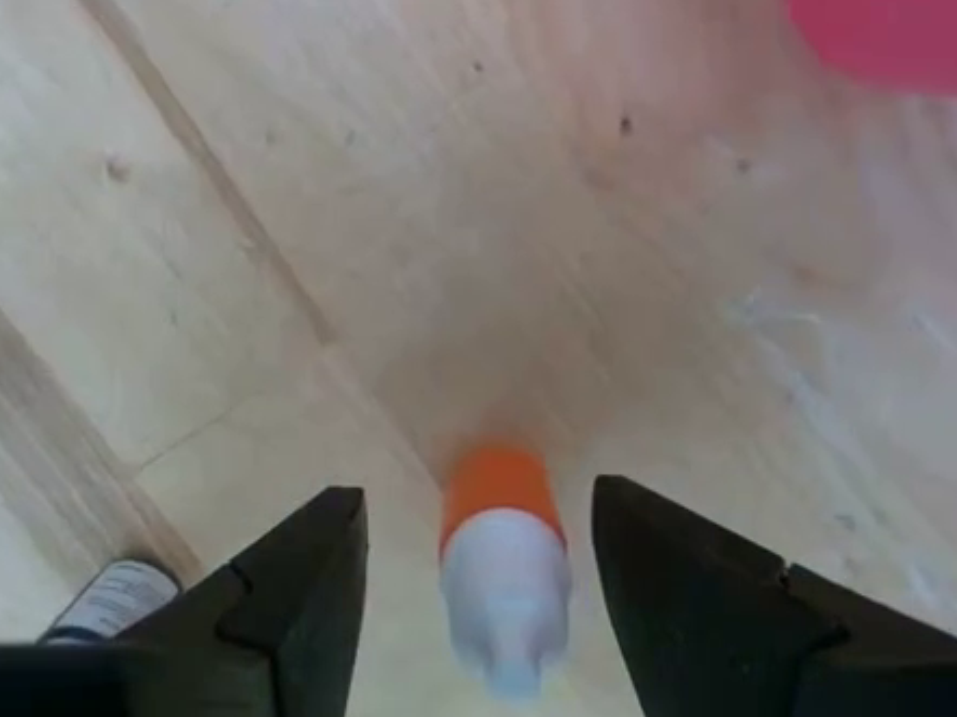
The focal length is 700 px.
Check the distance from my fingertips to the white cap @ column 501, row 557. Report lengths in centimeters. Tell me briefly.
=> The white cap @ column 501, row 557 lies roughly 1.9 cm from the fingertips.
